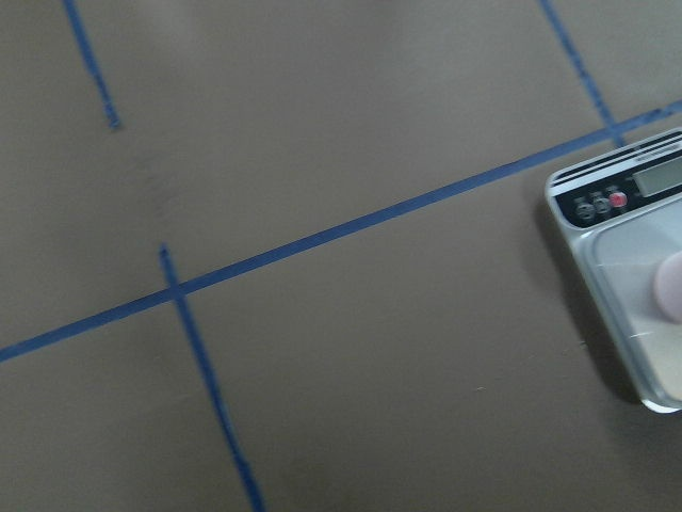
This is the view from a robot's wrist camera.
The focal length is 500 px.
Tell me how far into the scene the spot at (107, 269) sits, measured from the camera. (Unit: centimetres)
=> 40.9
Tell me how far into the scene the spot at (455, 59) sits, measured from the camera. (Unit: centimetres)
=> 42.7
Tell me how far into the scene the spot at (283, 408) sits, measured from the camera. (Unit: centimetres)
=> 39.7
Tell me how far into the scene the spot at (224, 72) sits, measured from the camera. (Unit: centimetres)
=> 42.6
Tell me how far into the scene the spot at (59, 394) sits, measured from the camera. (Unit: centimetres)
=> 39.9
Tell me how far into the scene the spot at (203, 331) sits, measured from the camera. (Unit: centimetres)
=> 40.4
